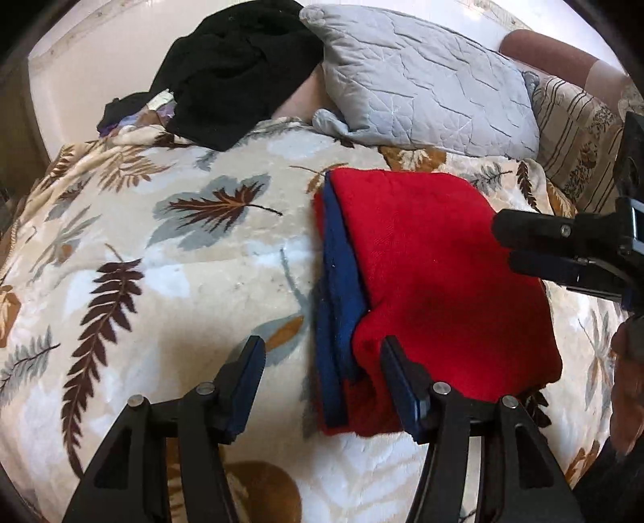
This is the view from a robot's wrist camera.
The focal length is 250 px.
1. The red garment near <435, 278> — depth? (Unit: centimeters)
15.6 centimetres
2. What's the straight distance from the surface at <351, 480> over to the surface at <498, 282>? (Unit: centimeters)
17.2 centimetres
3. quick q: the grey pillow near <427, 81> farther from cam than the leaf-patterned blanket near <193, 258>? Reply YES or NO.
YES
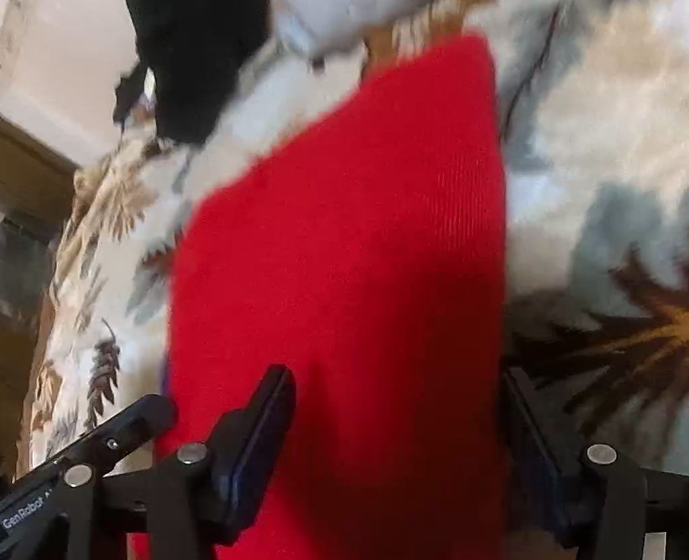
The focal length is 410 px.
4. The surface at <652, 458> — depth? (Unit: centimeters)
9.3 centimetres
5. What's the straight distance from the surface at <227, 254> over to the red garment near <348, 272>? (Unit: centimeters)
8.4 centimetres
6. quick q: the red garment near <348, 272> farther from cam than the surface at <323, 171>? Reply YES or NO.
NO
